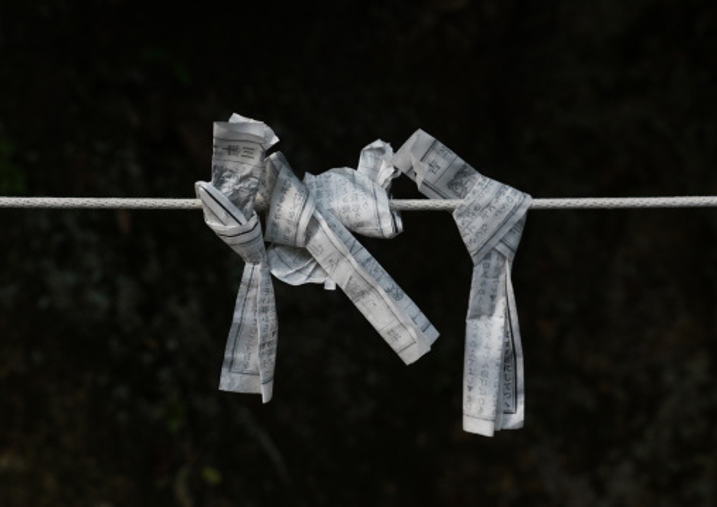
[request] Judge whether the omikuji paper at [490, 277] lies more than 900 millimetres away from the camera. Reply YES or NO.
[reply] NO
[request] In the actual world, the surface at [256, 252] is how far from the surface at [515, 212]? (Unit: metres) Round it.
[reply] 0.09
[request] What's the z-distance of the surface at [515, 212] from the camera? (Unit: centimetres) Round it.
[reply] 40
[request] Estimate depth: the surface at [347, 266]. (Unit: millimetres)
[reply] 395
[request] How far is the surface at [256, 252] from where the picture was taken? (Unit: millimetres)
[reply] 392
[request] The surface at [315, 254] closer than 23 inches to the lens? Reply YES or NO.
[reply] YES
